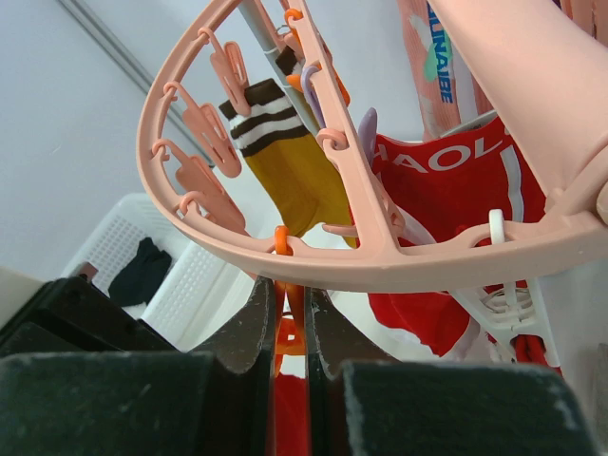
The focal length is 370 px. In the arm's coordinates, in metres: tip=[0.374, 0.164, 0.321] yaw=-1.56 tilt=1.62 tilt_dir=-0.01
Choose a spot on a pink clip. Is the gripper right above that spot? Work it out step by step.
Pink clip: pixel (226, 61)
Where the gripper would land: (294, 281)
Error right in the picture ≈ -0.050 m
Error up in the picture ≈ 0.210 m
Picture right, in the arm's axes = (cos(yaw), sin(yaw)) = (cos(-1.56), sin(-1.56)) = (0.011, -1.000)
Picture up, in the arm's axes = (-sin(yaw), cos(yaw)) = (1.000, 0.011)
Move = error right × picture right + error up × picture up = -0.050 × (0.011, -1.000) + 0.210 × (1.000, 0.011) = (0.209, 0.052) m
Goal = tip + move = (0.374, 0.164) + (0.209, 0.052) = (0.583, 0.216) m
Length of the move = √(0.209² + 0.052²) = 0.215 m
Lined up (within 0.02 m)? 0.215 ≥ 0.02, so no
